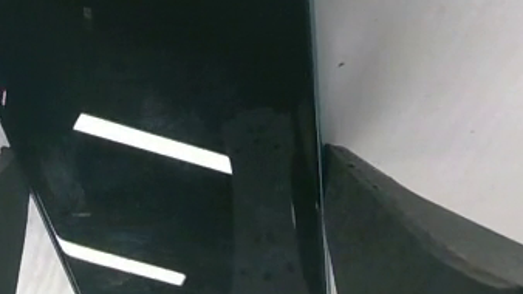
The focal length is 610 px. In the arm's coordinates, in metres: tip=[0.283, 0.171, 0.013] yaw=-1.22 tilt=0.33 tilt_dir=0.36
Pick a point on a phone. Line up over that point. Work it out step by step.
Phone: at (164, 174)
Going straight down, the gripper lands at: (175, 159)
Offset right in the picture ≈ -0.002 m
Offset up in the picture ≈ 0.000 m
Picture right, in the arm's axes = (cos(yaw), sin(yaw)) = (cos(-1.22), sin(-1.22)) = (0.344, -0.939)
Picture up, in the arm's axes = (-sin(yaw), cos(yaw)) = (0.939, 0.344)
Move = offset right * picture right + offset up * picture up = -0.002 * (0.344, -0.939) + 0.000 * (0.939, 0.344) = (-0.001, 0.002) m
Goal = tip + move = (0.283, 0.171) + (-0.001, 0.002) = (0.282, 0.173) m
Length of the move = sqrt((-0.001)^2 + 0.002^2) = 0.002 m
Lined up before moving (within 0.02 m)? 0.002 < 0.02, so yes
